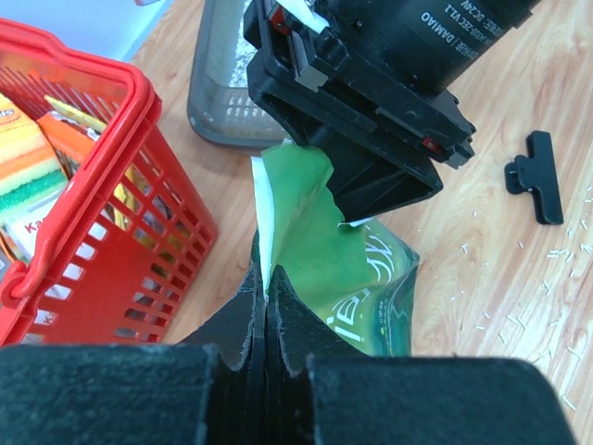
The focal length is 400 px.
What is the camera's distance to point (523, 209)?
0.412 meters

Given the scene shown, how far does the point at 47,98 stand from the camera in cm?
30.7

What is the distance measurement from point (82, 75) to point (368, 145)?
21.9cm

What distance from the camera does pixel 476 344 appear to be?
377 millimetres

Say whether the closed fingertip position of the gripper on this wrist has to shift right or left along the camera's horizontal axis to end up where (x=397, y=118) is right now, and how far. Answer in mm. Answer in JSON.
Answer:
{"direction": "right", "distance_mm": 49}

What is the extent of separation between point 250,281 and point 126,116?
0.161 meters

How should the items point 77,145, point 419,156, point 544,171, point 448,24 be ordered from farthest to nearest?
point 544,171 > point 77,145 > point 419,156 > point 448,24

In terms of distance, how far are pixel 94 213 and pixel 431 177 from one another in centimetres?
19.1

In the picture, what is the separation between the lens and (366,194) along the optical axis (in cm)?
20.5

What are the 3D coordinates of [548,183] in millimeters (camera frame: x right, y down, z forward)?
(246, -39, 408)

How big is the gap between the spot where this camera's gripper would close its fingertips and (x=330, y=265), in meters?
0.048

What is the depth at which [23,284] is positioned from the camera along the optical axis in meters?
0.204

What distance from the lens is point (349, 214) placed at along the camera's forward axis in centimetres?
21.5

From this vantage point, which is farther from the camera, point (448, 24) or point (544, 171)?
point (544, 171)

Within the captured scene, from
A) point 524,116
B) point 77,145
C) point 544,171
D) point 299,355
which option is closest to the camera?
point 299,355

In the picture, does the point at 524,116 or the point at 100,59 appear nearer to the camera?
the point at 100,59

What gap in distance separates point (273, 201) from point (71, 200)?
15.0 cm

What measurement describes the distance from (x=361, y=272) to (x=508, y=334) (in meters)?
0.243

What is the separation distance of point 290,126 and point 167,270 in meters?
0.264

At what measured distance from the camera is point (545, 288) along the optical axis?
38.3cm

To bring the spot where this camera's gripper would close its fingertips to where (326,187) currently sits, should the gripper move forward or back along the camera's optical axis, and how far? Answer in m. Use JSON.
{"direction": "forward", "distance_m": 0.048}

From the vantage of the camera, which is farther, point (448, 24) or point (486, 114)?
point (486, 114)

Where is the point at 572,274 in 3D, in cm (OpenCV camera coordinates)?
(25.4, 4.8, 38.3)

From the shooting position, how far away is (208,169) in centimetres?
50.0

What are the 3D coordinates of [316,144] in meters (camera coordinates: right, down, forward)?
(0.008, -0.032, 0.166)

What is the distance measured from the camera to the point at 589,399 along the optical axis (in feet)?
1.139

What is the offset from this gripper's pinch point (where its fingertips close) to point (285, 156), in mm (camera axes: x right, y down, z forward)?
(7, -44, 1)
